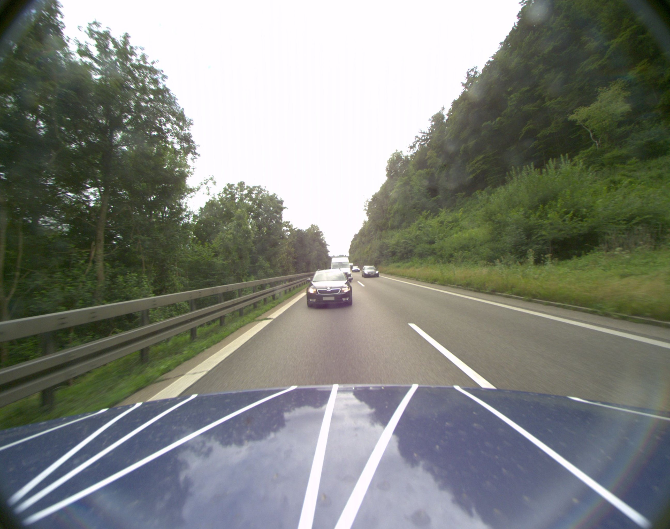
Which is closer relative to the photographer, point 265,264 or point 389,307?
point 389,307

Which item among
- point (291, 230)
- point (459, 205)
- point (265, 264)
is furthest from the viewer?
point (459, 205)

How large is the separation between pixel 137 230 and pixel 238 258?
10.4m

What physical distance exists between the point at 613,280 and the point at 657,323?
446 centimetres

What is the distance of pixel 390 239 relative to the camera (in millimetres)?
45216

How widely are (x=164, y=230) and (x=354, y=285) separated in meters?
14.0

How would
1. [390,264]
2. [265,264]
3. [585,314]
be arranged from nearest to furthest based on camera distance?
[585,314], [265,264], [390,264]

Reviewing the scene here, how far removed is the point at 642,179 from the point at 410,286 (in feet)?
98.6

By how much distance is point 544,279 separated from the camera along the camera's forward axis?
33.3 feet

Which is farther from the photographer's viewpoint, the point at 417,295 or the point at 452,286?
the point at 452,286

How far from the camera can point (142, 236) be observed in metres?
10.0

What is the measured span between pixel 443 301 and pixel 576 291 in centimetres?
415

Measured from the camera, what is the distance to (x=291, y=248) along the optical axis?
126ft

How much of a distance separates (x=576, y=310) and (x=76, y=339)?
36.1 ft

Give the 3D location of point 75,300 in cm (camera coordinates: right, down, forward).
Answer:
(-719, 92, 648)

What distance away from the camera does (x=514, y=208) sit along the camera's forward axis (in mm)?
19800

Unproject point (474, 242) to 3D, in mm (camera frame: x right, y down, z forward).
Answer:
(13858, -2479, 23526)

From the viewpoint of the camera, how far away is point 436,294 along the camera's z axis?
1255 cm

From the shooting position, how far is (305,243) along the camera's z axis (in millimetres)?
46656

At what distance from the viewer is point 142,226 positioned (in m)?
9.49

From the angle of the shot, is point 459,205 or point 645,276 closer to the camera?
point 645,276

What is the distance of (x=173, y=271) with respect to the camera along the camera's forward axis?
1103cm

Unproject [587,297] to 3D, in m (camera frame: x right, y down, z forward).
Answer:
(7.55, 0.92, 7.06)
